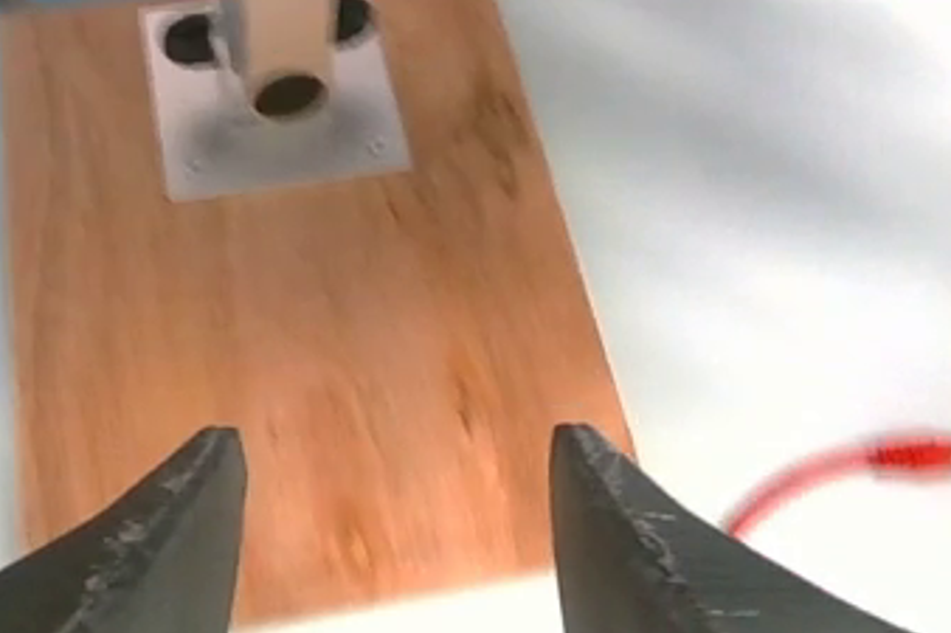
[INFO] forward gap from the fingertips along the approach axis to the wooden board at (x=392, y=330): 18cm
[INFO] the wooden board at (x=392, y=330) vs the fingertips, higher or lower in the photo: Higher
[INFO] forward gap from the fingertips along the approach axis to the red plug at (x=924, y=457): 15cm
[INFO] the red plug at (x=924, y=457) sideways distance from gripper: Right: 20cm
